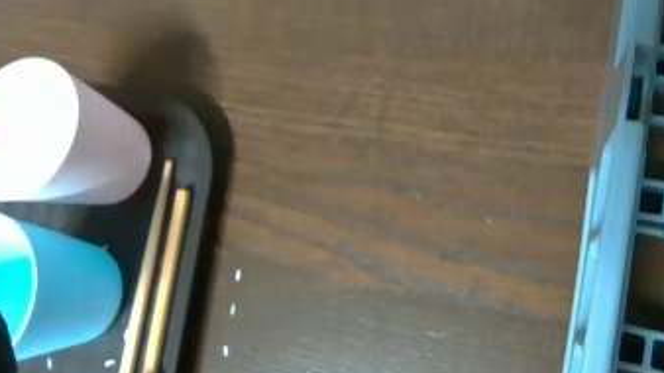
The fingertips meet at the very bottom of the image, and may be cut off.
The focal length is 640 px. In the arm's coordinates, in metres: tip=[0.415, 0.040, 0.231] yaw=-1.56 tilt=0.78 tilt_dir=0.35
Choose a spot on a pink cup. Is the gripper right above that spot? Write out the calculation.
Pink cup: pixel (54, 146)
Where the gripper would land: (502, 339)
Error right in the picture ≈ -0.216 m
Error up in the picture ≈ 0.095 m
Picture right, in the arm's axes = (cos(yaw), sin(yaw)) = (cos(-1.56), sin(-1.56)) = (0.011, -1.000)
Picture up, in the arm's axes = (-sin(yaw), cos(yaw)) = (1.000, 0.011)
Move = error right × picture right + error up × picture up = -0.216 × (0.011, -1.000) + 0.095 × (1.000, 0.011) = (0.093, 0.217) m
New position = tip + move = (0.415, 0.040) + (0.093, 0.217) = (0.508, 0.257) m
Distance to move = √(0.093² + 0.217²) = 0.236 m
Lined up (within 0.02 m)? 0.236 ≥ 0.02, so no
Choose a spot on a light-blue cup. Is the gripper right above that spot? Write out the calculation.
Light-blue cup: pixel (6, 267)
Where the gripper would land: (502, 339)
Error right in the picture ≈ -0.263 m
Error up in the picture ≈ 0.037 m
Picture right, in the arm's axes = (cos(yaw), sin(yaw)) = (cos(-1.56), sin(-1.56)) = (0.011, -1.000)
Picture up, in the arm's axes = (-sin(yaw), cos(yaw)) = (1.000, 0.011)
Move = error right × picture right + error up × picture up = -0.263 × (0.011, -1.000) + 0.037 × (1.000, 0.011) = (0.034, 0.263) m
New position = tip + move = (0.415, 0.040) + (0.034, 0.263) = (0.449, 0.303) m
Distance to move = √(0.034² + 0.263²) = 0.265 m
Lined up (within 0.02 m)? 0.265 ≥ 0.02, so no
